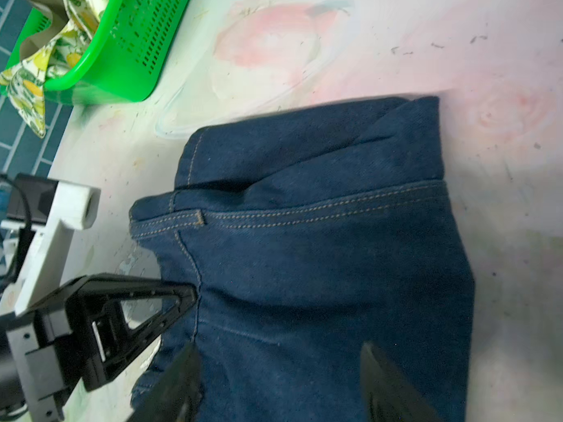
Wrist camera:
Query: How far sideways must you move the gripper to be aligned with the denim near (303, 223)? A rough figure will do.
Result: Right 2 centimeters
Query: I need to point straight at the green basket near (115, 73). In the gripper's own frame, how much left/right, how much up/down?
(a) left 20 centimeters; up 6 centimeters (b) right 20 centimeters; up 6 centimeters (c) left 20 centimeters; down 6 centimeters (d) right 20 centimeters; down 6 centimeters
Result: (a) left 20 centimeters; up 6 centimeters
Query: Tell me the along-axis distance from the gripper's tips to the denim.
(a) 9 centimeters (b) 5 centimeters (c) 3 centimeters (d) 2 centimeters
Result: (a) 9 centimeters
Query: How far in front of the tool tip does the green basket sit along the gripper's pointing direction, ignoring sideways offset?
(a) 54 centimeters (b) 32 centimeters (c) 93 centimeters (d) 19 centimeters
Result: (b) 32 centimeters
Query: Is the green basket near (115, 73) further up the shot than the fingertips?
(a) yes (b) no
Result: (a) yes
